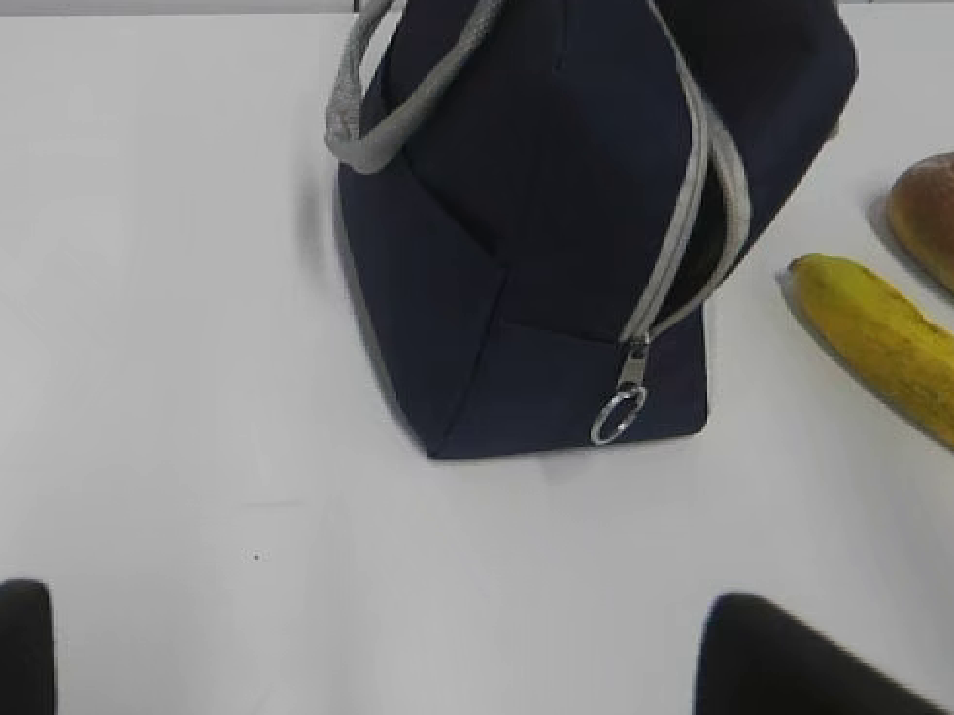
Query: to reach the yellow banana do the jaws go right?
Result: Yes
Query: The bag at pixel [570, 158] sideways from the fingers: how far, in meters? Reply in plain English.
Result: Something like 0.065 m right.
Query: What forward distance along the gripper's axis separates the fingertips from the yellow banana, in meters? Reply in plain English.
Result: Estimated 0.343 m.
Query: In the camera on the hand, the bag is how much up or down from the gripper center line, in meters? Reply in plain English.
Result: That's 0.040 m up, gripper frame.
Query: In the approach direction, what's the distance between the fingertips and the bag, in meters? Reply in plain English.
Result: 0.235 m more.
